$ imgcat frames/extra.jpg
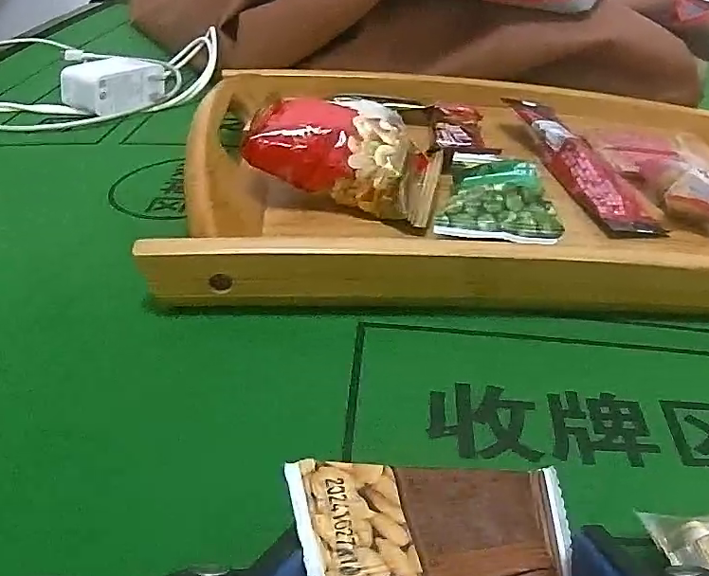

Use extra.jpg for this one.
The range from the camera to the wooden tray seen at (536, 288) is 25.8 centimeters.
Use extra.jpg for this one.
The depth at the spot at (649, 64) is 45.7 centimeters.
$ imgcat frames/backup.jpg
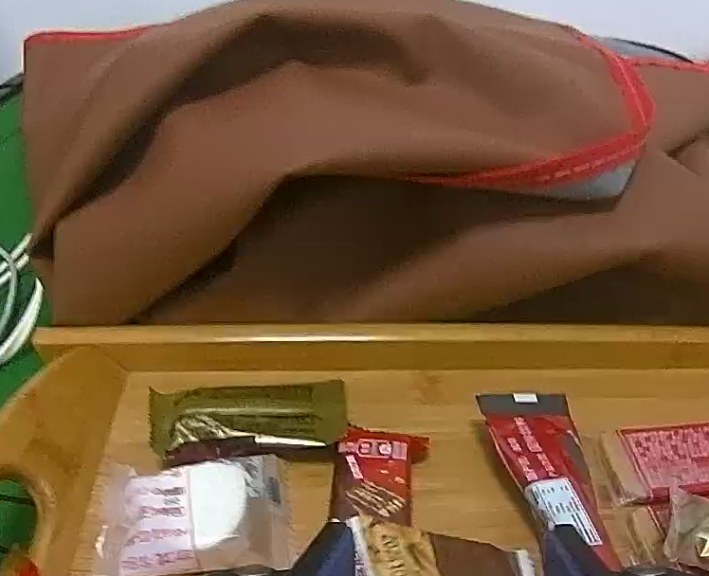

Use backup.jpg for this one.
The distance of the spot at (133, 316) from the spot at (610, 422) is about 20.2 centimeters.
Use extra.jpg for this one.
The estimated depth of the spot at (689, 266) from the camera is 25.3 centimeters.
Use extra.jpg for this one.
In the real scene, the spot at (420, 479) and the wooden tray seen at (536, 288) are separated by 13.1 centimeters, point to point.
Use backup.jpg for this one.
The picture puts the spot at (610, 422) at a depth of 26.5 centimeters.
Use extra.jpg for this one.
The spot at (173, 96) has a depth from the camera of 48.4 centimeters.
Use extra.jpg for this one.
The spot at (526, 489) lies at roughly 15.1 centimeters from the camera.
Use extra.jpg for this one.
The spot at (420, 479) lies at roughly 14.6 centimeters from the camera.
